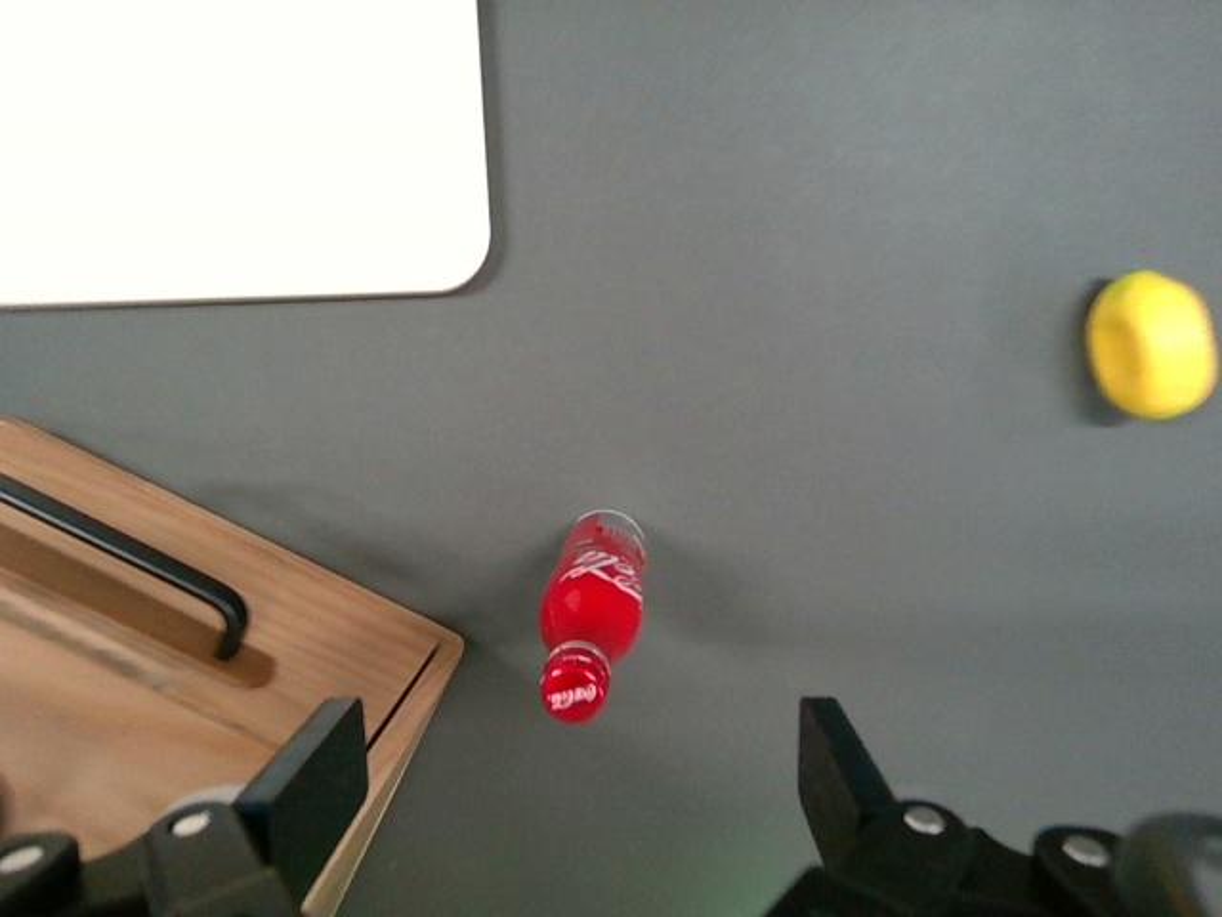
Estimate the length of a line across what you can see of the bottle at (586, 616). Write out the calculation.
Actual span ≈ 4.7 cm
Opposite edges: (541, 614), (640, 619)
Span in the image = √((640 - 541)² + (619 - 614)²) = 99 px
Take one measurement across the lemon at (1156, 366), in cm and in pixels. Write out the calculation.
Actual span ≈ 8.3 cm
Opposite edges: (1134, 274), (1169, 417)
Span in the image = √((1169 - 1134)² + (417 - 274)²) = 147 px
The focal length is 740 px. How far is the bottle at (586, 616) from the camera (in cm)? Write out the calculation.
Depth = focal length × actual span / span in the image = 740 × 4.7 / 99 = 35.1 cm
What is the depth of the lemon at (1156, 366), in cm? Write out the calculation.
Depth = focal length × actual span / span in the image = 740 × 8.3 / 147 = 41.8 cm
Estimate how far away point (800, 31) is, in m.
0.411
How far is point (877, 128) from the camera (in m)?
0.420
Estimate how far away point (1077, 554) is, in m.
0.464
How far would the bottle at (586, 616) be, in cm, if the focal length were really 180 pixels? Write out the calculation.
Depth = focal length × actual span / span in the image = 180 × 4.7 / 99 = 8.5 cm
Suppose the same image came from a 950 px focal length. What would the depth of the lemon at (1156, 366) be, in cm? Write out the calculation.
Depth = focal length × actual span / span in the image = 950 × 8.3 / 147 = 53.6 cm
